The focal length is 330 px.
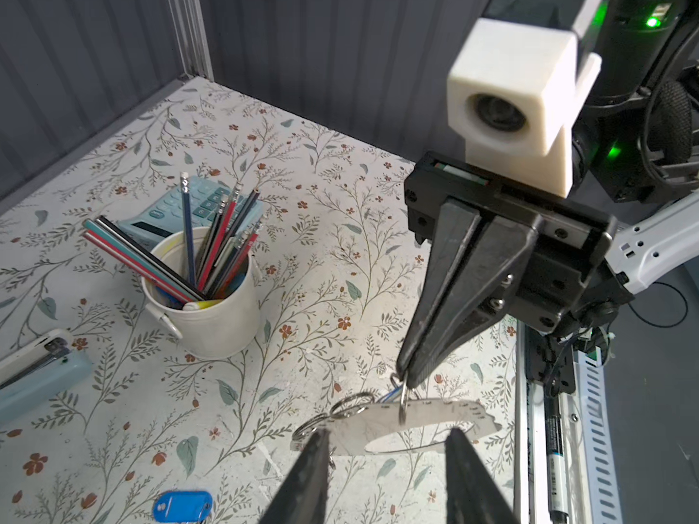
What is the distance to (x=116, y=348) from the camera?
39.6 cm

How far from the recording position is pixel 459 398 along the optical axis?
1.339 feet

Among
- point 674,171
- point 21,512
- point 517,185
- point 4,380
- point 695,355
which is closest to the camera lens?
point 517,185

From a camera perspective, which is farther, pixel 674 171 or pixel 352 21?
pixel 352 21

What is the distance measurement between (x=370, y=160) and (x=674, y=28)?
1.686 ft

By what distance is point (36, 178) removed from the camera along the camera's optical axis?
1.717 ft

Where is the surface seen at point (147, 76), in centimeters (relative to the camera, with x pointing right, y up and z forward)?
(-36.8, 32.1, 65.1)

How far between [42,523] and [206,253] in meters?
0.250

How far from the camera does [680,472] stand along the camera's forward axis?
38.4cm

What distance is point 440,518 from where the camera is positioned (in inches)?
13.25

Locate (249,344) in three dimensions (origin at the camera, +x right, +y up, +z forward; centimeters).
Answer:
(-11.9, -9.5, 41.5)

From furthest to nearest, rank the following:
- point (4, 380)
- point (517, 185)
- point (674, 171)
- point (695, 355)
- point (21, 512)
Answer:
point (695, 355) > point (4, 380) > point (21, 512) > point (674, 171) > point (517, 185)

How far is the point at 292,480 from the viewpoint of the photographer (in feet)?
0.247

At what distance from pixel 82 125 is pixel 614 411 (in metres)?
0.902

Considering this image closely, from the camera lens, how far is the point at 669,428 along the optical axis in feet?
1.360

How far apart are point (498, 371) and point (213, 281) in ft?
1.240

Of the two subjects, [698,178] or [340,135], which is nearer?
[698,178]

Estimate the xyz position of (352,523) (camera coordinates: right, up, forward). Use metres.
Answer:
(0.005, -0.245, 0.329)

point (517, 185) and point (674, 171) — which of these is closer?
point (517, 185)

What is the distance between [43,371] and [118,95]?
0.460 m

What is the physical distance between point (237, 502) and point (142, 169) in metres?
0.462

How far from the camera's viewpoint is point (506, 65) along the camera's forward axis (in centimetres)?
9.0

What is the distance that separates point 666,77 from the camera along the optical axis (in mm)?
165
